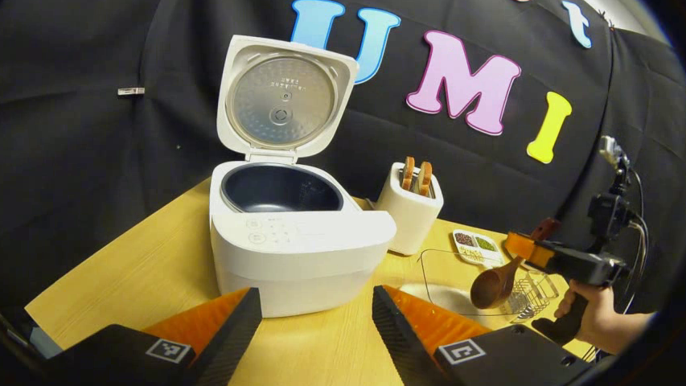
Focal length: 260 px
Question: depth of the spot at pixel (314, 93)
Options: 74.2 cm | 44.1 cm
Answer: 44.1 cm

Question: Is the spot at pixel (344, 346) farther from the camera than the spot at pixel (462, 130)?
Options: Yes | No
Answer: No

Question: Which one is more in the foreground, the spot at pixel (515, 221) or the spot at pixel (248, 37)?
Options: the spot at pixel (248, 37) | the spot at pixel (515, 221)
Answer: the spot at pixel (248, 37)

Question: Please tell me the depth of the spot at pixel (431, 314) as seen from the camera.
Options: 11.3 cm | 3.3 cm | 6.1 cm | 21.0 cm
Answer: 11.3 cm

